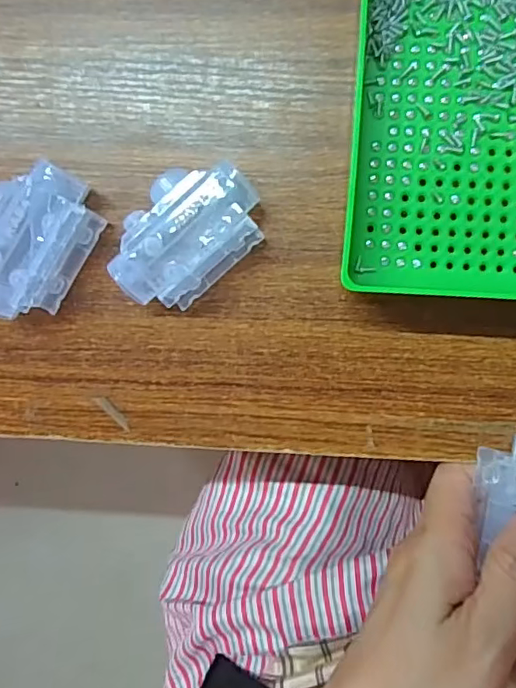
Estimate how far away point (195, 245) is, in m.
0.223
